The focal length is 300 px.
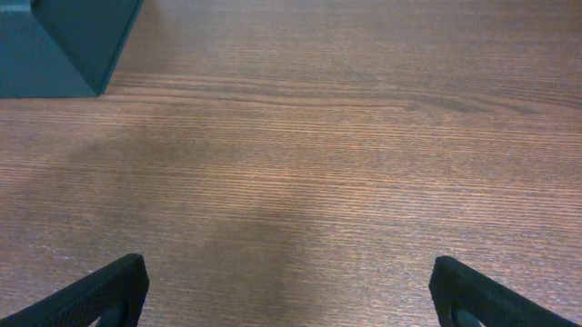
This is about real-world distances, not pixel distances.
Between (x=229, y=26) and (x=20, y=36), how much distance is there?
0.17m

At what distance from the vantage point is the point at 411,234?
190 mm

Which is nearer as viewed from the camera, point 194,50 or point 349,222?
point 349,222

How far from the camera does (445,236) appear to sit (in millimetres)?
189

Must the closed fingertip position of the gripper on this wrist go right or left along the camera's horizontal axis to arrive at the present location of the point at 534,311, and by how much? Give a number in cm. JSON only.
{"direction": "right", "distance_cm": 5.2}

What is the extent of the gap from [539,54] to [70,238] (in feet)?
1.37

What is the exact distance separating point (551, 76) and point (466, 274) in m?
0.28

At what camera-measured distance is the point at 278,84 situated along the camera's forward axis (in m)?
0.26

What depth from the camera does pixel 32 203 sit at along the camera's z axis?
0.21 metres

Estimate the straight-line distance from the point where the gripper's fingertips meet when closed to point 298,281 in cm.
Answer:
9.0

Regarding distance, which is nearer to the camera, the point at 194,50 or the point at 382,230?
the point at 382,230

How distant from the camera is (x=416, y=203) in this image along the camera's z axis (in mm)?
201

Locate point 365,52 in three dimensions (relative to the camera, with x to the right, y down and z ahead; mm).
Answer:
(73, -106, 282)

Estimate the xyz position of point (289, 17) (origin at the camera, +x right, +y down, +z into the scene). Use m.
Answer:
(0.001, -0.154, 0.312)

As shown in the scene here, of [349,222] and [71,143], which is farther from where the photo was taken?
[71,143]

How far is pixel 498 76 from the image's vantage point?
0.26 m

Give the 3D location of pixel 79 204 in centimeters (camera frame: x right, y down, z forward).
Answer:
(-14.7, 3.0, 20.6)

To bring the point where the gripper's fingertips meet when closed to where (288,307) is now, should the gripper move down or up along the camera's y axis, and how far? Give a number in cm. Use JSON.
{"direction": "down", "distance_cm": 4.9}

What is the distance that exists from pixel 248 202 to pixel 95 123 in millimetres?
151

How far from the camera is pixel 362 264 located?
181 millimetres

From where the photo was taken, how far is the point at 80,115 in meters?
0.25

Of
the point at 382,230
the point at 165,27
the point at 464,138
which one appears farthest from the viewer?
the point at 165,27

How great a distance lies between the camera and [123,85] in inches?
10.48

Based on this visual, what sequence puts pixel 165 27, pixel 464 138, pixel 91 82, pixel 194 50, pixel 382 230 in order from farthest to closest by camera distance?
pixel 165 27 > pixel 194 50 > pixel 91 82 > pixel 464 138 > pixel 382 230

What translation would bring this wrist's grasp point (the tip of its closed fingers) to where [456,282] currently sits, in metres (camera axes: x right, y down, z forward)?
(0.047, -0.002, -0.013)

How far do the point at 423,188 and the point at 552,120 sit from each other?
0.13m

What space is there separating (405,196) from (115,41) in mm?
295
